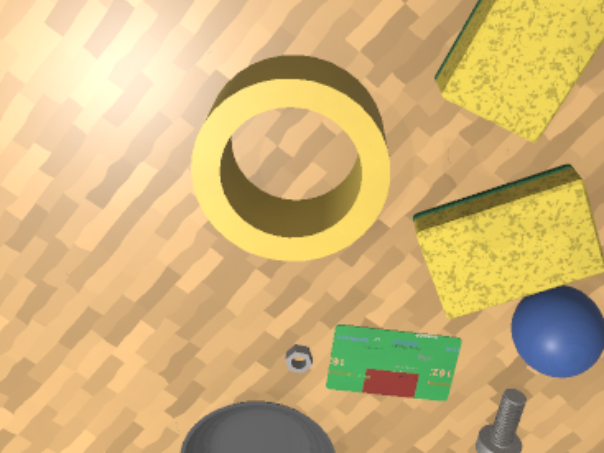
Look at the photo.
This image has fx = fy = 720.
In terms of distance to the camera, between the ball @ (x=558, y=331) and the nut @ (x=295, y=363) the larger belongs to the nut.
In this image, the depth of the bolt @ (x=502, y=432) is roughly 0.497 m.
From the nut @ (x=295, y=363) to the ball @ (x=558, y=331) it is 0.175 m.
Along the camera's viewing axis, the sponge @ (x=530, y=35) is 0.358 m out.
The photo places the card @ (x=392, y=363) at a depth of 0.500 m.
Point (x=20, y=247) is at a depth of 0.470 m.
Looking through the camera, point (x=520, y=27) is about 0.357 m away.
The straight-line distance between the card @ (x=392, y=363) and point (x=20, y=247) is 0.254 m.
